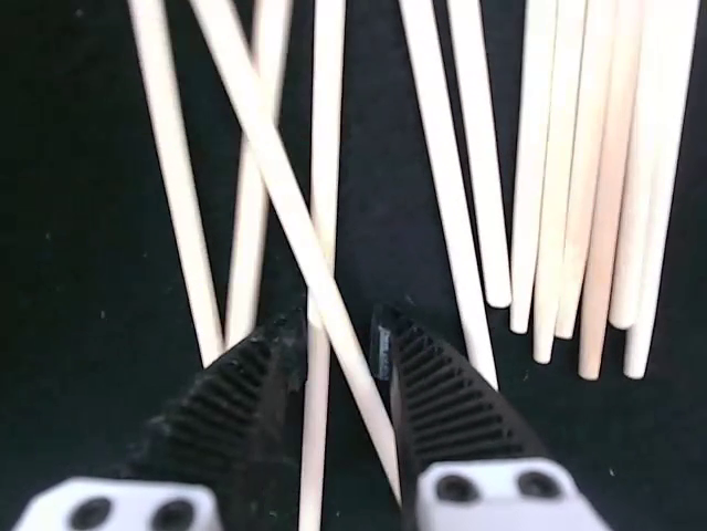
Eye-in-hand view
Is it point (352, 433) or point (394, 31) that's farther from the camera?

point (352, 433)

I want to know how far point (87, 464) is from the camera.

roughly 13.0 centimetres

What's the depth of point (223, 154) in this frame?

roughly 10.8 centimetres

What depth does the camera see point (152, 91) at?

roughly 10.2 centimetres

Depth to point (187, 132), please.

roughly 10.6 centimetres

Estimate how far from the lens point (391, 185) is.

roughly 11.2 centimetres

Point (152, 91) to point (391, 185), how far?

roughly 5.3 centimetres

